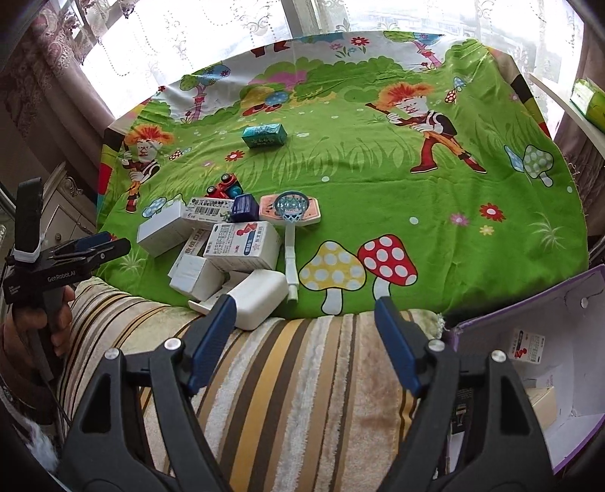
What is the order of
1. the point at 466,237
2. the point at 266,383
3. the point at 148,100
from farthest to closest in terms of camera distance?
the point at 148,100 → the point at 466,237 → the point at 266,383

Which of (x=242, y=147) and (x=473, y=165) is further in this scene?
(x=242, y=147)

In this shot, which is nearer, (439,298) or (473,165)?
(439,298)

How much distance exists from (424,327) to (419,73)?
1.597 feet

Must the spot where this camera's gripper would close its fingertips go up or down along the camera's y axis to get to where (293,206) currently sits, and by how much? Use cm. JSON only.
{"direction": "up", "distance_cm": 6.5}

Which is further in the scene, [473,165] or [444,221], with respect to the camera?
[473,165]

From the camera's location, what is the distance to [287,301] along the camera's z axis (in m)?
0.217

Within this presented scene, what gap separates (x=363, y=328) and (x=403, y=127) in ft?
1.056

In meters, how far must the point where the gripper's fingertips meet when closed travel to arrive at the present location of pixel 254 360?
0.055

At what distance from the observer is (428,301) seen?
0.184 metres

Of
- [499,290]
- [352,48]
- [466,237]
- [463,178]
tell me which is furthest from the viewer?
[352,48]

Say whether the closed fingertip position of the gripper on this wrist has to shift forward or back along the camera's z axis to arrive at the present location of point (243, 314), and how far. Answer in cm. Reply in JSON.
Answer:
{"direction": "forward", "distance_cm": 3.0}

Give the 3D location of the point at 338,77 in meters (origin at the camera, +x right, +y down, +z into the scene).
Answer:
(0.074, -0.356, 0.433)

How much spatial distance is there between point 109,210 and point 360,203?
0.515m

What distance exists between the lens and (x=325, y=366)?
12.3 cm

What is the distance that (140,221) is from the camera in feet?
1.124

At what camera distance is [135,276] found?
0.282 meters

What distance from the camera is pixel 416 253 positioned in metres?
0.211

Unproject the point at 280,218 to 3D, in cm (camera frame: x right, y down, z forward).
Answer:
(-2.7, -1.8, 23.9)

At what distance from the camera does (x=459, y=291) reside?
0.175 m

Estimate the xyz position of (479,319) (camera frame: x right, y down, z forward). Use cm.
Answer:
(15.2, 7.4, 15.2)

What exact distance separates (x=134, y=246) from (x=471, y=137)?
0.572m

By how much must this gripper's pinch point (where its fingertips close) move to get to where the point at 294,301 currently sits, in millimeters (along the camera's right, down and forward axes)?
(-12, 26, 86)

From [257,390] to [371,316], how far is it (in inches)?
3.90

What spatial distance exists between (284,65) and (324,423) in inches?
25.45

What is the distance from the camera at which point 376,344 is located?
0.439ft

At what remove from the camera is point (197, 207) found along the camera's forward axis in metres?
0.263
